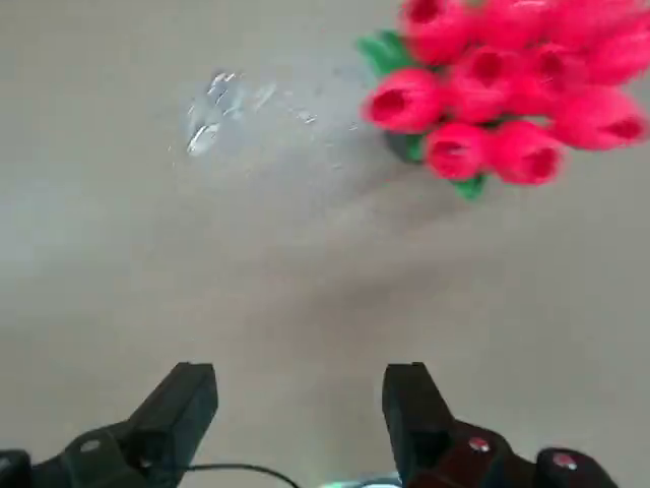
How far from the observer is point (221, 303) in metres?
0.58

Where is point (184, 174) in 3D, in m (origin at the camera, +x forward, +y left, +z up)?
(0.540, 0.198, 0.102)

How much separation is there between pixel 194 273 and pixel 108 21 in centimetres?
34.8

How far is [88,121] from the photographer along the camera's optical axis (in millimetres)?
531

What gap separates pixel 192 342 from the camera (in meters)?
0.59

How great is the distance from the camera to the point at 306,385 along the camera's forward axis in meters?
0.60

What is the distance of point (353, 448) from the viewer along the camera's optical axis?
24.25 inches

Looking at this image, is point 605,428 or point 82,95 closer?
point 82,95

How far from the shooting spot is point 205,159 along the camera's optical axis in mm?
534

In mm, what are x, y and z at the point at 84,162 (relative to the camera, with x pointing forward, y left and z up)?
(543, 339, 120)

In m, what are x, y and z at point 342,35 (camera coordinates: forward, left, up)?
(0.493, -0.018, 0.269)

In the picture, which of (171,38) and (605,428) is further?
(605,428)

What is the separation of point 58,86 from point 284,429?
58.9 cm

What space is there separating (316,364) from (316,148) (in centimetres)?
31.3

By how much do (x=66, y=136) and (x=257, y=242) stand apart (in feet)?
0.98

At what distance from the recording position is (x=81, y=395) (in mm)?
623

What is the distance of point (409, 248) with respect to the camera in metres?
0.55

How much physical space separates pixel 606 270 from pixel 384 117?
0.48 meters

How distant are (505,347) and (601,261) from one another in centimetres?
17.5

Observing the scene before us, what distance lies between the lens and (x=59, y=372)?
61.7 centimetres
